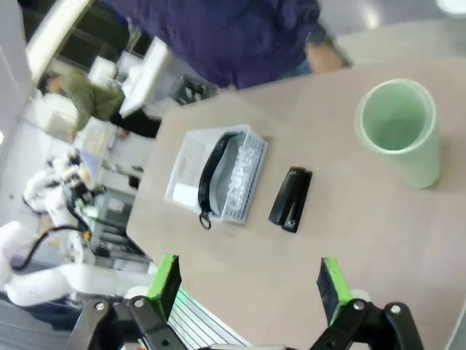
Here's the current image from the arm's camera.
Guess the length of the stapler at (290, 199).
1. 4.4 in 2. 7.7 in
1. 4.4 in
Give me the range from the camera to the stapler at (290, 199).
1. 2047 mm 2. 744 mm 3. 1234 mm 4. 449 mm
4. 449 mm
